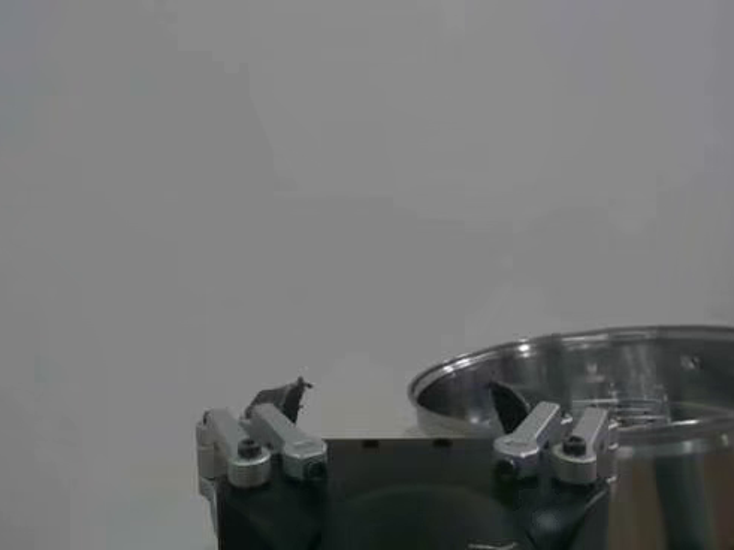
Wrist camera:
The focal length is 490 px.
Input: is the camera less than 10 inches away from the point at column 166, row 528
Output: No.
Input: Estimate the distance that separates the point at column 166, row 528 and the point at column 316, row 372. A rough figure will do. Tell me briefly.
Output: I'd say 11 inches.
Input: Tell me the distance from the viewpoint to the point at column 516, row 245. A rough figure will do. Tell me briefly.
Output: 27 inches or so.
